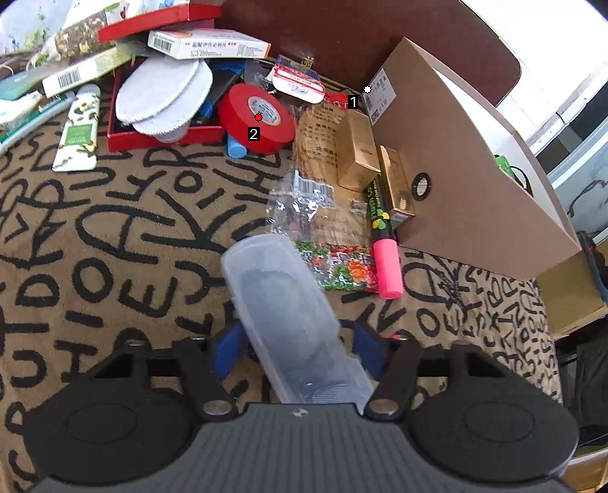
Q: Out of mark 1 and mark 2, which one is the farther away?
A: Mark 1
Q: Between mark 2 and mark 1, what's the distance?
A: Around 218mm
